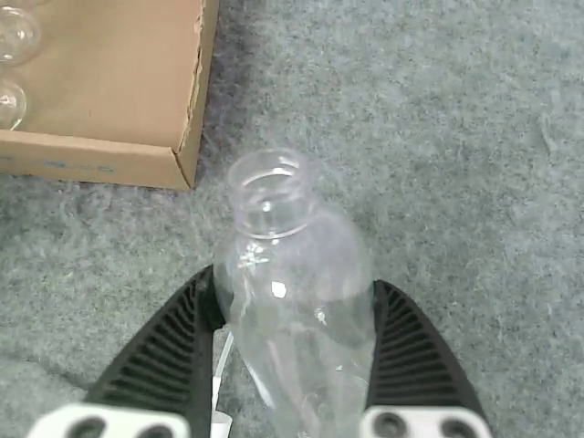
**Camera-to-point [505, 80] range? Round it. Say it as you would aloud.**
twenty-eight centimetres

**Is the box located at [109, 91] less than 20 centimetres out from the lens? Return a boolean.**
false

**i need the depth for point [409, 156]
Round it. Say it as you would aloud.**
twenty-six centimetres

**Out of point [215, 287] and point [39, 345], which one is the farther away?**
point [39, 345]

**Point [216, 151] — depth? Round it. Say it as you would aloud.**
twenty-five centimetres

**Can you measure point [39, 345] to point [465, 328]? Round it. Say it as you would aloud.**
twenty-three centimetres

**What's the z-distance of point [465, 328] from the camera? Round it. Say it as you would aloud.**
twenty-three centimetres

